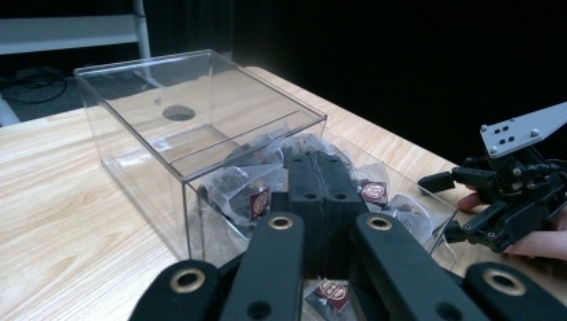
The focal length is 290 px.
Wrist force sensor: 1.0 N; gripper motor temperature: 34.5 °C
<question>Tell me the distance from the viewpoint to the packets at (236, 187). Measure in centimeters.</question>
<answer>19.0 centimeters</answer>
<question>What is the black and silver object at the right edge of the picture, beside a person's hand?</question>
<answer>A robotic gripper</answer>
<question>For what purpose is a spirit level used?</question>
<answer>A spirit level is used to check whether a surface is horizontal or vertical.</answer>
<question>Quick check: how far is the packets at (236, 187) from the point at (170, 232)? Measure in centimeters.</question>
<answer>9.2 centimeters</answer>
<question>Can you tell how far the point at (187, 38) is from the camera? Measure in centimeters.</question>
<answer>210.7 centimeters</answer>
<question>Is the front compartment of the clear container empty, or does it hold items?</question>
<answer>It holds items</answer>
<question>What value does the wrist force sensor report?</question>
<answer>1.0 N</answer>
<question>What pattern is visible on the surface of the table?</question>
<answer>Light wood grain</answer>
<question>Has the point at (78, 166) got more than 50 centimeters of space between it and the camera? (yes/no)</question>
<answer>No</answer>
